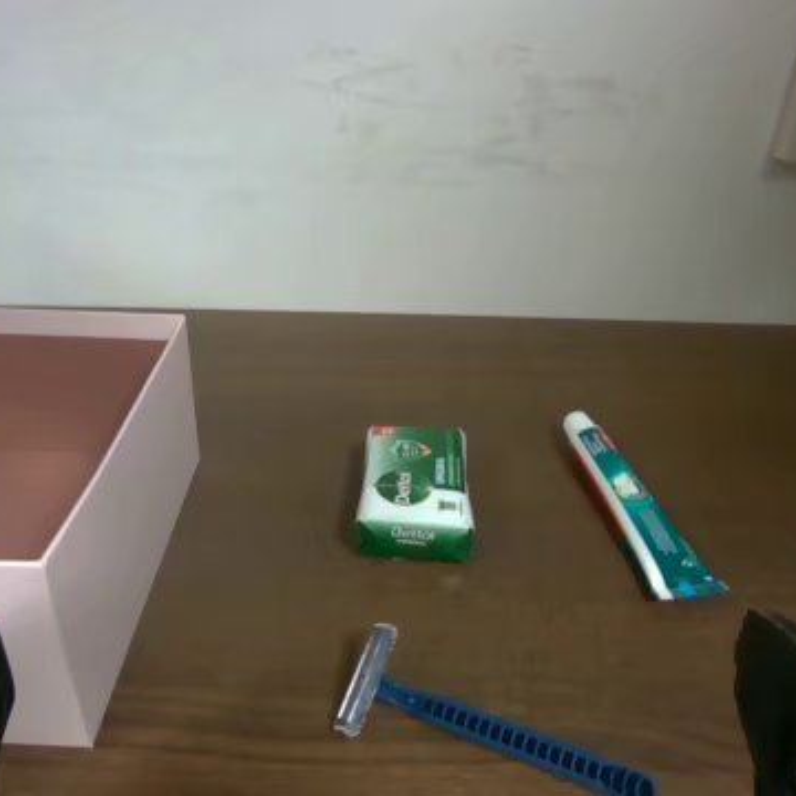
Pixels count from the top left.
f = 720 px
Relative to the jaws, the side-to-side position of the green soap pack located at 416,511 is 2.9 cm to the right.
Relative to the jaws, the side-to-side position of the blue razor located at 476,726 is 4.5 cm to the right.
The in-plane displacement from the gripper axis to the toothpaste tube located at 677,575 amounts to 15.1 cm to the right and 14.5 cm down.
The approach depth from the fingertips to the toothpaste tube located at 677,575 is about 20.0 cm.
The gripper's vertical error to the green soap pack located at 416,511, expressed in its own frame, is 12.4 cm down.
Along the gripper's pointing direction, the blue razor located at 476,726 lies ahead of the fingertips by 12.2 cm.
